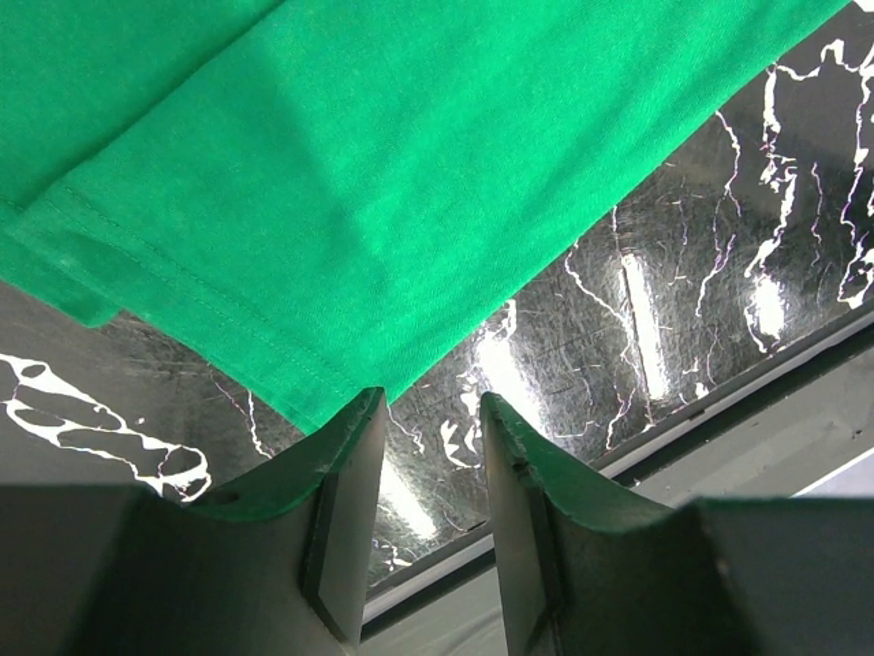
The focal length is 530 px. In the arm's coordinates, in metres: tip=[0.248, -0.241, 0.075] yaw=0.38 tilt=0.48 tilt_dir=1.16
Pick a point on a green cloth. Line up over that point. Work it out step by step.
Green cloth: pixel (310, 185)
Going straight down, the gripper lands at: (378, 305)
Error right in the picture ≈ -0.020 m
Error up in the picture ≈ 0.047 m
Picture right, in the arm's axes = (cos(yaw), sin(yaw)) = (cos(0.38), sin(0.38)) = (0.929, 0.371)
Picture up, in the arm's axes = (-sin(yaw), cos(yaw)) = (-0.371, 0.929)
Move = error right * picture right + error up * picture up = -0.020 * (0.929, 0.371) + 0.047 * (-0.371, 0.929) = (-0.036, 0.036) m
Target = tip + move = (0.248, -0.241) + (-0.036, 0.036) = (0.212, -0.205) m
Distance to move = sqrt((-0.036)^2 + 0.036^2) = 0.051 m
Lined up before moving (within 0.02 m)? 0.051 >= 0.02, so no
